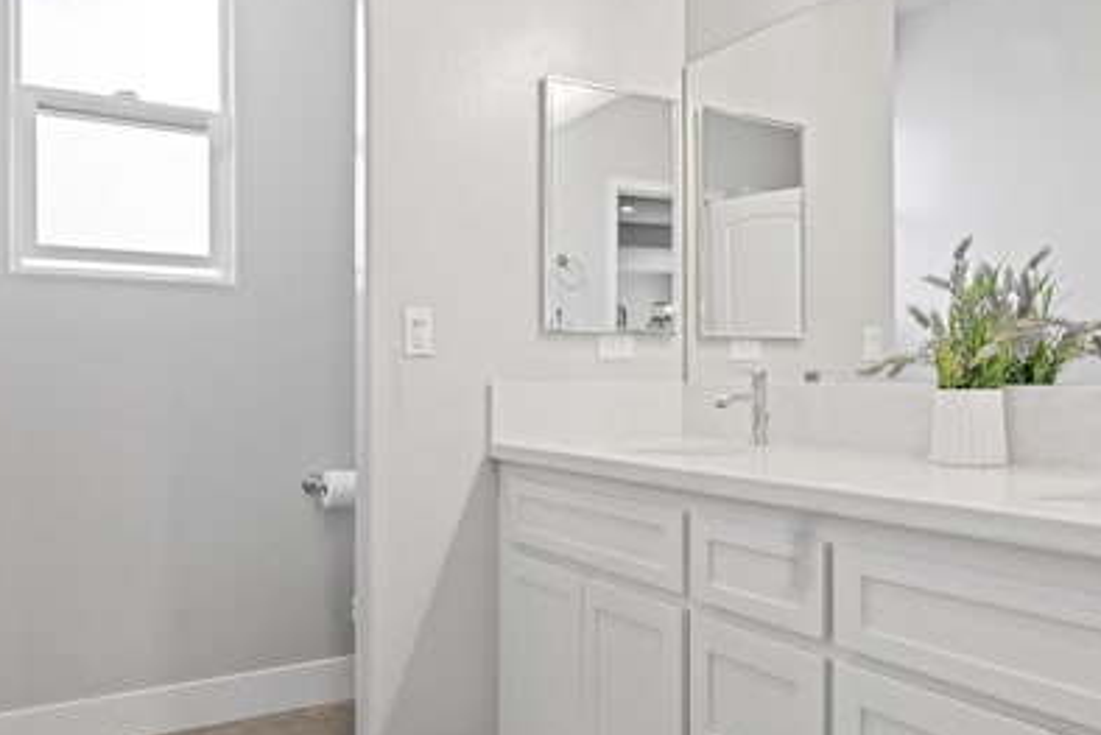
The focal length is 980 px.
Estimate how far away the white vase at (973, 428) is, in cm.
185.4
